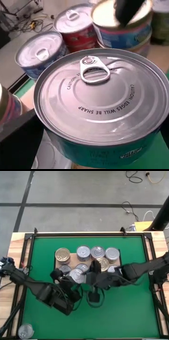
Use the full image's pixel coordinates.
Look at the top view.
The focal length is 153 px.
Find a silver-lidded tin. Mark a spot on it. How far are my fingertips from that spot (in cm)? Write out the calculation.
Where the fingertips would meet: at (102, 112), depth ≈ 11.0 cm
Silver-lidded tin: at (101, 94), depth ≈ 8.7 cm
Forward = object depth - fingertip depth = 8.7 - 11.0 = -2.3 cm
Right of the fingertips ≈ -0.2 cm
Down from the fingertips ≈ -1.4 cm
Total distance = √(forward² + right² + down²) = √((-2.3)² + (-0.2)² + (-1.4)²) = 2.7 cm
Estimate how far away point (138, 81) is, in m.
0.09
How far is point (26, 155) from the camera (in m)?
0.08
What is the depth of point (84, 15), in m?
0.27
